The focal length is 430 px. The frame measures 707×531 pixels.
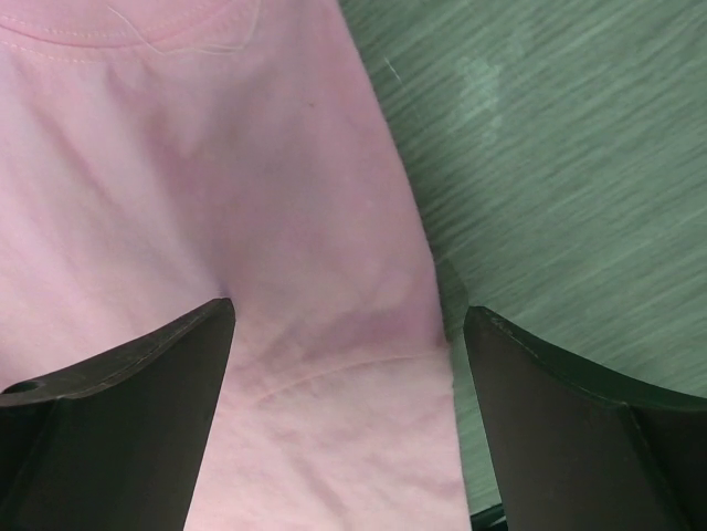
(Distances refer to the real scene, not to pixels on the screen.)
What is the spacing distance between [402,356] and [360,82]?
9.8cm

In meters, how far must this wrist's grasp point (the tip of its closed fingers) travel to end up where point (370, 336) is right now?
0.019

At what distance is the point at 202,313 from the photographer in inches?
5.11

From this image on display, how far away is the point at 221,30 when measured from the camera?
12.8cm

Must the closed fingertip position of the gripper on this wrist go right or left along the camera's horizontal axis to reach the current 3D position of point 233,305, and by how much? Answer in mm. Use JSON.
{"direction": "left", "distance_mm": 42}

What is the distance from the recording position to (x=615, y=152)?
0.444ft

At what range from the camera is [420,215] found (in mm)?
146

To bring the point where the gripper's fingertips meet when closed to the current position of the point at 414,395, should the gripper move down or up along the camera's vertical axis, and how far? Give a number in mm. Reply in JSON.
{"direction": "down", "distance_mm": 34}

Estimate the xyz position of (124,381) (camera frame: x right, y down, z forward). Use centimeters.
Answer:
(-4.4, 2.2, 8.1)

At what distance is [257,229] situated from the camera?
15.0 cm

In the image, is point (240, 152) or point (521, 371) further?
point (240, 152)

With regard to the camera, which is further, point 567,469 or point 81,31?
point 81,31

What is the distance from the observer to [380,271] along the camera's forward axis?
6.04 inches

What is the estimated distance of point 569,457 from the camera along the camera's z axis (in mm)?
80

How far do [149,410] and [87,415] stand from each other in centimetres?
2.2

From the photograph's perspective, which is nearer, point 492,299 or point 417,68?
point 417,68

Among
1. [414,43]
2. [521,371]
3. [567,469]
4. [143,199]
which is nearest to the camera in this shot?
[567,469]

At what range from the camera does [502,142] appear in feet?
0.445

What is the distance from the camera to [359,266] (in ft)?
0.502

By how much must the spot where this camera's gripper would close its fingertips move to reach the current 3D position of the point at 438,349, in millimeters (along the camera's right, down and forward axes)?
(34, 14, 15)

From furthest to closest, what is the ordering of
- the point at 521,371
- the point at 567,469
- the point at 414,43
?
the point at 414,43
the point at 521,371
the point at 567,469

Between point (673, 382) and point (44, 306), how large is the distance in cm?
24.5

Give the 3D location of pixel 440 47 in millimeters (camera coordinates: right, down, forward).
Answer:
(25, -64, 127)

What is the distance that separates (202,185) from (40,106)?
57 mm

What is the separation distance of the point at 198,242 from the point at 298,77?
0.066m

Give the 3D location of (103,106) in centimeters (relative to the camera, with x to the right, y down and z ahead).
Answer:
(-8.1, -5.1, 13.8)
